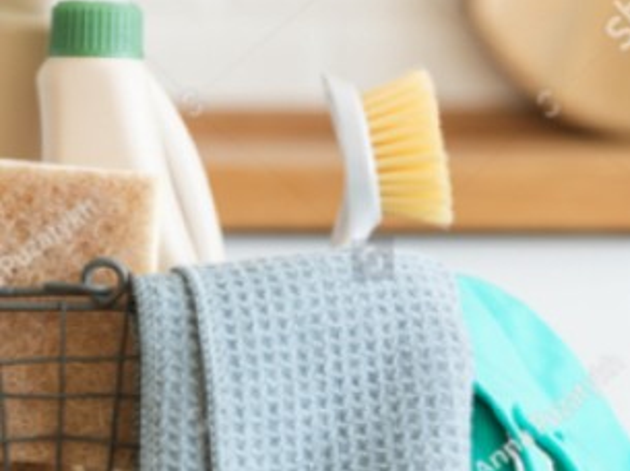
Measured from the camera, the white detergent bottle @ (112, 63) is 122.2 cm away.
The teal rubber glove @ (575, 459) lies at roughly 114.9 cm from the camera.
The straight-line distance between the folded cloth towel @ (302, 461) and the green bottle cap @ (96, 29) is 21.2 cm.
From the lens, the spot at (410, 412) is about 113.8 cm away.
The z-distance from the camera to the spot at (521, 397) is 118.0 cm.
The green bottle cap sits 121.4 cm from the camera.
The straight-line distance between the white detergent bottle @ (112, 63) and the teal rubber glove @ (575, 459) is 25.5 cm.
